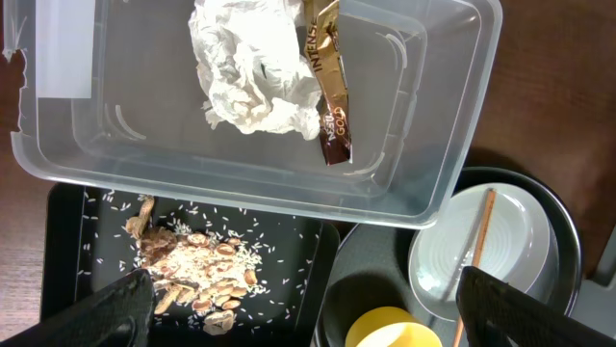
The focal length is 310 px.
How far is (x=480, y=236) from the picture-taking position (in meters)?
0.390

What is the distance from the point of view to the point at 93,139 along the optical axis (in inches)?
11.59

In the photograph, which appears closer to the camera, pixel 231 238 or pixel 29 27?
pixel 29 27

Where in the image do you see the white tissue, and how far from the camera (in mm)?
(255, 66), 283 mm

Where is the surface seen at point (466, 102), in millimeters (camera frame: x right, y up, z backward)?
(125, 57, -247)

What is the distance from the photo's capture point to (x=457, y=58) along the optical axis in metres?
0.260

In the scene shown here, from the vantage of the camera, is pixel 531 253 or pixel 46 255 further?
pixel 531 253

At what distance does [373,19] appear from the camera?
31.0cm

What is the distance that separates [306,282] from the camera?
14.66 inches

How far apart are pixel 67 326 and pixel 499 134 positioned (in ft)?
1.373

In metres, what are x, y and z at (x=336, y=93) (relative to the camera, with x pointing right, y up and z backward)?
(0.025, 0.074, -0.289)

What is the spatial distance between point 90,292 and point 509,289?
39.7 cm

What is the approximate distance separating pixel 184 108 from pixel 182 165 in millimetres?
56

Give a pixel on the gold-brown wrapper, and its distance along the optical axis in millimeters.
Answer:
[324, 87], 287 millimeters

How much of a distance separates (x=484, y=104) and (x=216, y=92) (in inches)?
11.62

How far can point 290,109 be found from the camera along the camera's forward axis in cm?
28.4

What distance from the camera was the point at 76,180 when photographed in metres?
0.209

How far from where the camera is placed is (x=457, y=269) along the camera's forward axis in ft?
1.312

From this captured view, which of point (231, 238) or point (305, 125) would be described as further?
point (231, 238)
